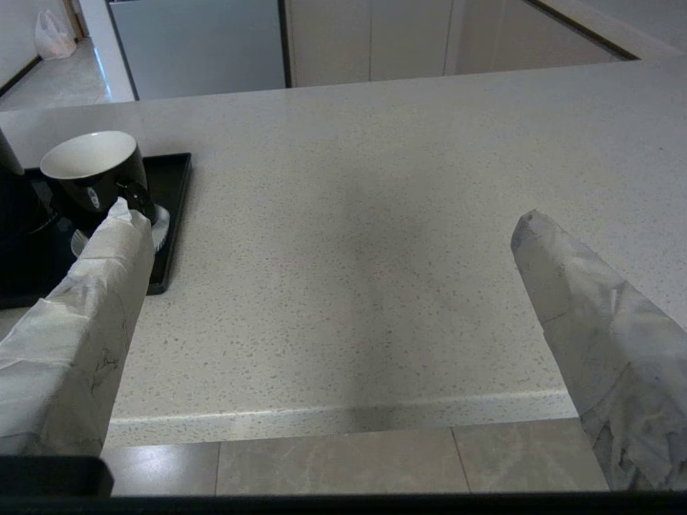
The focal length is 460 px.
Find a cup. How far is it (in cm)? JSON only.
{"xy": [105, 181], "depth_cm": 40.2}
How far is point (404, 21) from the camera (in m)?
1.855
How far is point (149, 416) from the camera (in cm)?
33.0
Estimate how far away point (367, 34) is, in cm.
187.6
